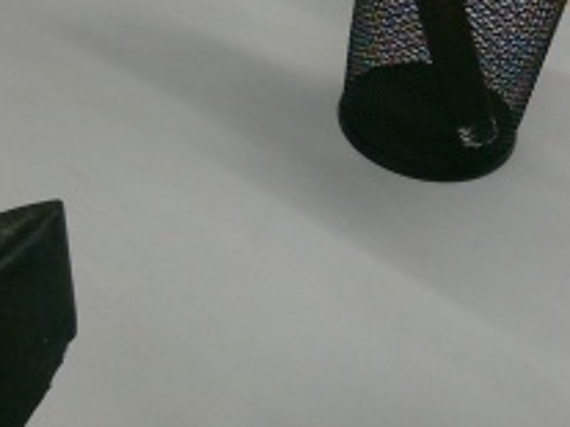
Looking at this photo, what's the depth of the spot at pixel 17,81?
Approximately 11.3 inches

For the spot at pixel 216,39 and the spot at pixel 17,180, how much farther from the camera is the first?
Approximately 3.1 inches

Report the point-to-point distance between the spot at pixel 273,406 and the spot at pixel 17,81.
Approximately 8.0 inches

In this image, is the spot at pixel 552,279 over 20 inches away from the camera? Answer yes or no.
No

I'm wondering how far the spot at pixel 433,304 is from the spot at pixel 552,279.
Approximately 1.9 inches

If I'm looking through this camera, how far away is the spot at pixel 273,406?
Approximately 7.2 inches

